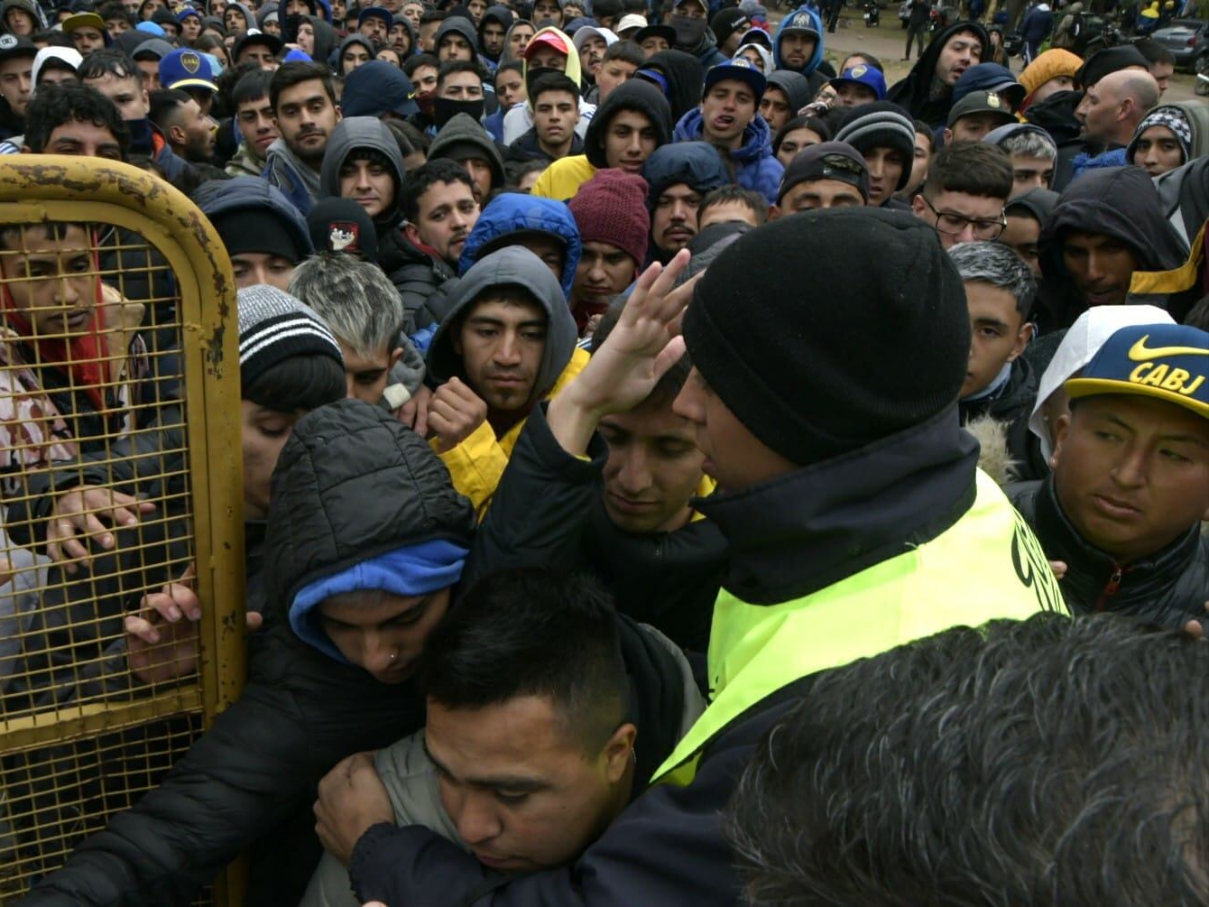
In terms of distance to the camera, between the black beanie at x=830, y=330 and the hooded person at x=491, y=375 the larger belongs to the hooded person.
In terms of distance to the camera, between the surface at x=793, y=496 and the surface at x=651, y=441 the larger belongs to the surface at x=651, y=441.
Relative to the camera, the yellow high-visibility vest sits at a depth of 104 cm.
